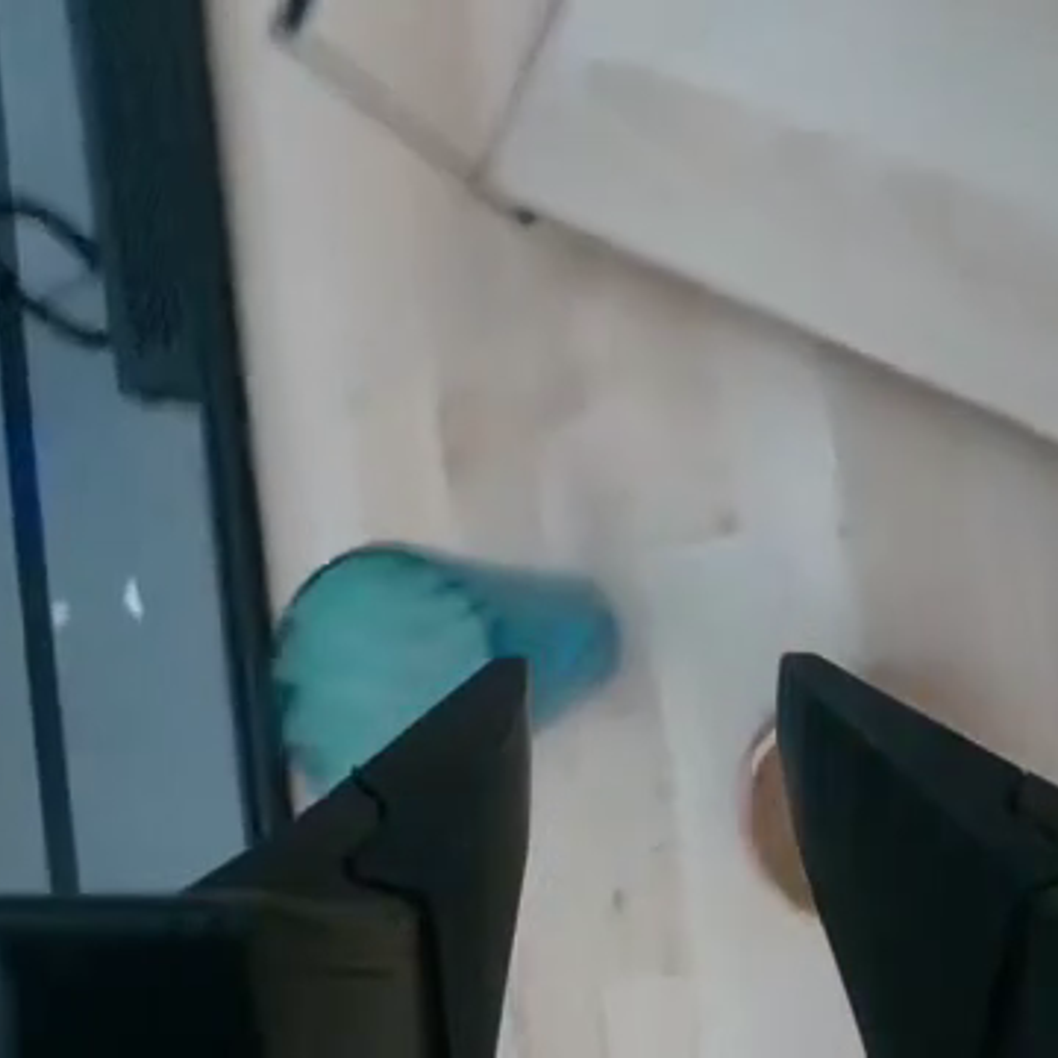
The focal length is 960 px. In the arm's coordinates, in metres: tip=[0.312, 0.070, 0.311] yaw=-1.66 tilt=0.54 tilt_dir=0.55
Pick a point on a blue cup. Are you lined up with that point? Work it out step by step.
Blue cup: pixel (404, 615)
Going straight down, the gripper lands at: (846, 634)
Gap right in the picture ≈ -0.126 m
Gap up in the picture ≈ 0.009 m
Picture right, in the arm's axes = (cos(yaw), sin(yaw)) = (cos(-1.66), sin(-1.66)) = (-0.089, -0.996)
Picture up, in the arm's axes = (-sin(yaw), cos(yaw)) = (0.996, -0.089)
Move = gap right · picture right + gap up · picture up = -0.126 · (-0.089, -0.996) + 0.009 · (0.996, -0.089) = (0.020, 0.125) m
New position = tip + move = (0.312, 0.070) + (0.020, 0.125) = (0.332, 0.195) m
Distance to move = √(0.020² + 0.125²) = 0.127 m
Lined up (within 0.02 m)? 0.127 ≥ 0.02, so no
